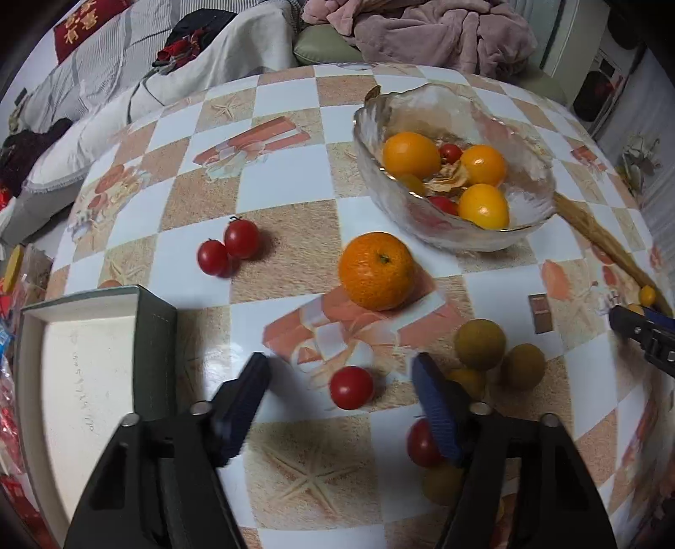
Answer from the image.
To decrease the gap between the red cherry tomato at x=352, y=386 and the yellow tomato at x=484, y=205 by moving only the red cherry tomato at x=352, y=386, do I sweep it left or right in the image?
=> Right
Suppose you set the red cherry tomato at x=352, y=386 and the mandarin at x=376, y=269 one over the other. Which one could fully conceal the other beneath it, the mandarin at x=376, y=269 or the red cherry tomato at x=352, y=386?
=> The mandarin
Which would take more copies to span the length of a table: the red cherry tomato at x=352, y=386 or the mandarin at x=376, y=269?
=> The red cherry tomato
A vertical partition drawn in the image halfway between the red cherry tomato at x=352, y=386 and the yellow tomato at x=484, y=205 splits the picture in two. Which part holds the red cherry tomato at x=352, y=386: right or left?
=> Left
